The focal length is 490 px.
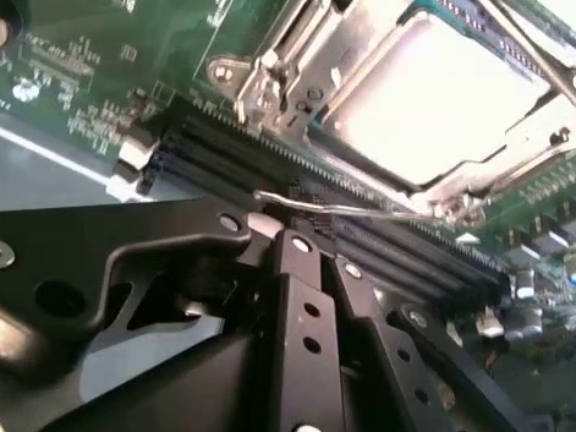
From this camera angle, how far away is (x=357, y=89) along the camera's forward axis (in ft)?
0.405

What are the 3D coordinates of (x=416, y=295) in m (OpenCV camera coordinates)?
(0.055, 0.034, 0.208)

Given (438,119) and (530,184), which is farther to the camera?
(530,184)

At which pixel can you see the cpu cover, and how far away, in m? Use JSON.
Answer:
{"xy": [288, 55], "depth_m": 0.121}

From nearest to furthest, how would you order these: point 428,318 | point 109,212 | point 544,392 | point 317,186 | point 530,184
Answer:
point 109,212 < point 428,318 < point 530,184 < point 317,186 < point 544,392

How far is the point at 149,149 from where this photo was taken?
143 millimetres

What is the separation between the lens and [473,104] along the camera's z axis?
12.1cm

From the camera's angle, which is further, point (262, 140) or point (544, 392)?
point (544, 392)

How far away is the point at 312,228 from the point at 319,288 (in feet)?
0.109

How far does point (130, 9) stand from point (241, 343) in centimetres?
9.2

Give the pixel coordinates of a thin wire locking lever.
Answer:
(354, 209)

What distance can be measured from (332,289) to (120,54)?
8.9 cm

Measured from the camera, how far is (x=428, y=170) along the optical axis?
5.59 inches

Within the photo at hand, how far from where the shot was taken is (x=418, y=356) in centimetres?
9.6

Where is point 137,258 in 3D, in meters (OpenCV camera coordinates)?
(-0.028, 0.008, 0.090)

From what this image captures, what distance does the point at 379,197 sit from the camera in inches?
6.48

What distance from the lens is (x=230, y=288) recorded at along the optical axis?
0.112 m

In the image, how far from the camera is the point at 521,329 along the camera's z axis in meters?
0.204

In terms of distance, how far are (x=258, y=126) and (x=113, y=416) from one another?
10.2 centimetres
